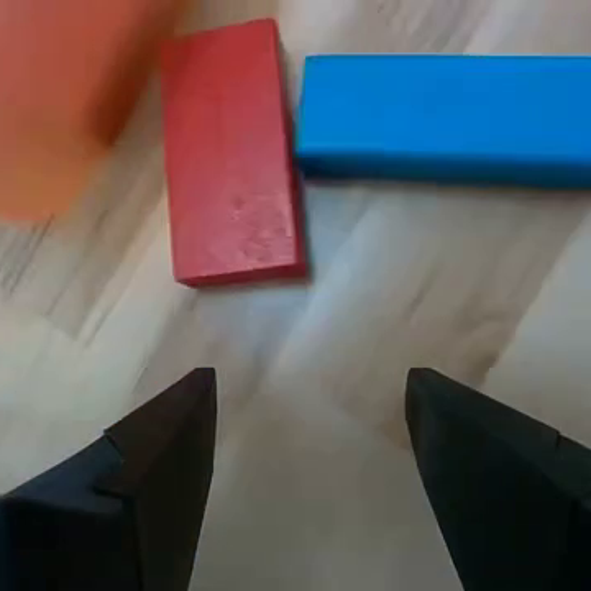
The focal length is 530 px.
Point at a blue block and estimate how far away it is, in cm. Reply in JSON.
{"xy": [527, 122], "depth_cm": 10.9}
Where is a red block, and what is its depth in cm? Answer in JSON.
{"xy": [237, 224], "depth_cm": 11.9}
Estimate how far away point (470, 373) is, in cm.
12.1
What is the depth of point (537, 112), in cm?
10.8
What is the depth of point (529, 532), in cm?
6.1
